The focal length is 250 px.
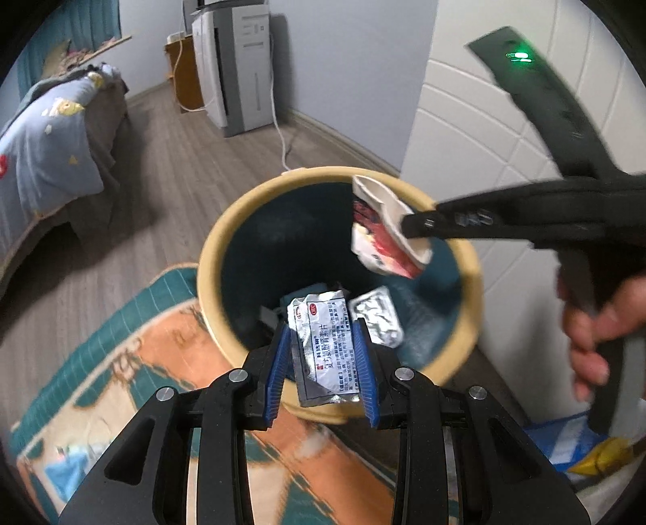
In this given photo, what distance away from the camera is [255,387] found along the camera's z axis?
73 mm

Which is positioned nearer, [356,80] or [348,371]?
[348,371]

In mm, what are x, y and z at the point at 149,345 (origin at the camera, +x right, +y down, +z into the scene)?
(-152, 68, 169)

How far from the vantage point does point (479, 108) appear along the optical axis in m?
0.229

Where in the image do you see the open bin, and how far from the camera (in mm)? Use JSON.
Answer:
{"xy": [210, 259], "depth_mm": 201}

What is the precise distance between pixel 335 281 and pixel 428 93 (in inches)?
13.59

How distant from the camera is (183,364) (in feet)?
0.554

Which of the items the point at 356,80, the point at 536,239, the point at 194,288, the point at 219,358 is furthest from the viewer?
the point at 356,80

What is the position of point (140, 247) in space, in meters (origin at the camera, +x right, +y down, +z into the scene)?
(-0.496, -0.052, 0.538)

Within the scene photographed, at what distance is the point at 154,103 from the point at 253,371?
7.971ft

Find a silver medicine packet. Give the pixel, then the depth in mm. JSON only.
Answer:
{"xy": [323, 343], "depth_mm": 119}

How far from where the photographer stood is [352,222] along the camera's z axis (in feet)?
1.073

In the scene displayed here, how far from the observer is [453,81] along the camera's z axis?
23.7 cm

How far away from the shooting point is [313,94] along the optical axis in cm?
72.2

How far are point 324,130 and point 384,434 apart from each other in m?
0.873

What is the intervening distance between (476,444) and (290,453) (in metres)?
0.143

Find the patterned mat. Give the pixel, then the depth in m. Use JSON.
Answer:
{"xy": [133, 364], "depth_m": 0.158}

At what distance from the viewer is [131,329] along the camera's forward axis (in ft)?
0.563

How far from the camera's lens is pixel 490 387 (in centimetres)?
37.2

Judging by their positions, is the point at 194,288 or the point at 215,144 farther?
the point at 215,144
